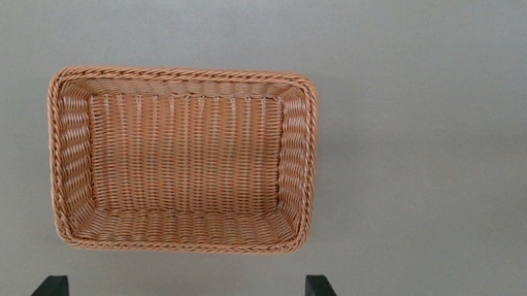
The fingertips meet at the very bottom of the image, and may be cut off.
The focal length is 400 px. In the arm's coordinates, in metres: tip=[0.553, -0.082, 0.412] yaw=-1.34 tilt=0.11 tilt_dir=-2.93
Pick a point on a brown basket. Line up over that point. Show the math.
Brown basket: at (172, 159)
Going straight down, the gripper lands at: (206, 120)
Gap right in the image ≈ -0.050 m
Gap up in the image ≈ -0.055 m
Image right, in the arm's axes = (cos(yaw), sin(yaw)) = (cos(-1.34), sin(-1.34)) = (0.229, -0.973)
Image up, in the arm's axes = (-sin(yaw), cos(yaw)) = (0.973, 0.229)
Move = gap right × image right + gap up × image up = -0.050 × (0.229, -0.973) + (-0.055) × (0.973, 0.229) = (-0.065, 0.036) m
Goal = tip + move = (0.553, -0.082) + (-0.065, 0.036) = (0.488, -0.046) m
Distance to move = √((-0.065)² + 0.036²) = 0.074 m
Lined up before moving (within 0.02 m)? 0.074 ≥ 0.02, so no
